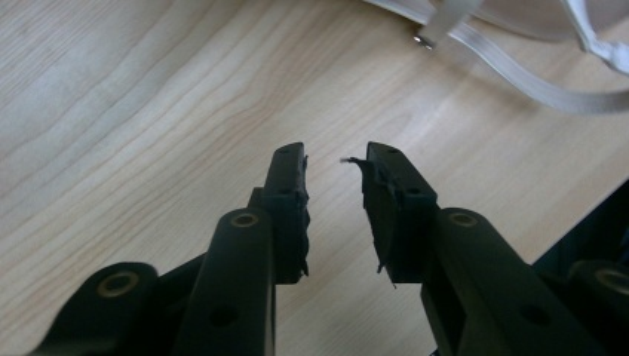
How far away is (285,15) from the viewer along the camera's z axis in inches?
6.37

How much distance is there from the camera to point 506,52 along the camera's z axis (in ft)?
0.594

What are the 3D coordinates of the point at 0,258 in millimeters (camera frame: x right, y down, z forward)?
(-156, 40, 159)

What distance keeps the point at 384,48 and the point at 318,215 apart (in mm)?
97

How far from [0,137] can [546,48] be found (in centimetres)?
29.0

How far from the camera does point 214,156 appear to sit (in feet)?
0.547

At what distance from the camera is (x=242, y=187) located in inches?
6.73

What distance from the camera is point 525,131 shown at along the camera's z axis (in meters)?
0.190

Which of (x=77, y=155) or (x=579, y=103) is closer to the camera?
(x=77, y=155)

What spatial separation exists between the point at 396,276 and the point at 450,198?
0.383 feet

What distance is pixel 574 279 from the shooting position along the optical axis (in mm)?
63

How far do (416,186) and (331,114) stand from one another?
97mm

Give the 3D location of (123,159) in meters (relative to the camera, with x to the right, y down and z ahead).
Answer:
(-0.096, -0.009, 0.161)

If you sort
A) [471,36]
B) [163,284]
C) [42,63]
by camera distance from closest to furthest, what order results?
[163,284] < [42,63] < [471,36]

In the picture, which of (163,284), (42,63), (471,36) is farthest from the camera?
(471,36)

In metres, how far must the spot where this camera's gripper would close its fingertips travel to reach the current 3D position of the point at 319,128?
0.068

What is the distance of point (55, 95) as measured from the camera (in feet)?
0.500

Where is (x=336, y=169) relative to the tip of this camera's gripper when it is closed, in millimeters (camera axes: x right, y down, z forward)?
(7, 0, 69)

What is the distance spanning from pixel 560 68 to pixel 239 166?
193 millimetres

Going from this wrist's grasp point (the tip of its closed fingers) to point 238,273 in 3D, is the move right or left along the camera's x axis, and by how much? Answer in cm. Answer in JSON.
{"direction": "left", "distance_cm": 1.9}

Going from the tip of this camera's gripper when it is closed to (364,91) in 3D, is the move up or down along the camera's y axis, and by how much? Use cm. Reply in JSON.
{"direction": "up", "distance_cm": 4.2}

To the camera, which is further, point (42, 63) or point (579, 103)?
point (579, 103)

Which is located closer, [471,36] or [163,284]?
[163,284]

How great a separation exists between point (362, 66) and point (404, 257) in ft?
0.385

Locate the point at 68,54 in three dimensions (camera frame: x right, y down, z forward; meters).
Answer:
(-0.116, -0.059, 0.151)

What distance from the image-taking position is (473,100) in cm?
18.2

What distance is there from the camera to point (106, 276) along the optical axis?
6.1cm
